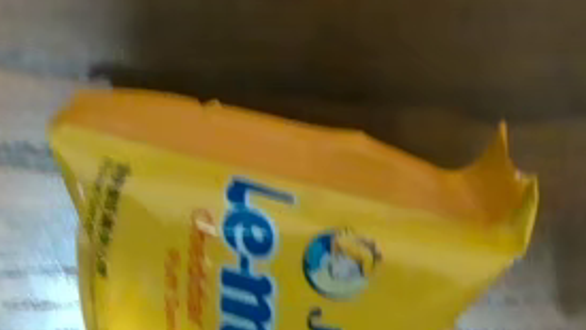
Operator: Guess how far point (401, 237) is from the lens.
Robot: I'd estimate 8.0 centimeters.
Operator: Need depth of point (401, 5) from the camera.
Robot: I'd say 9.5 centimeters.
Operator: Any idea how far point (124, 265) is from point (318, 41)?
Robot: They're about 4.0 centimeters apart.
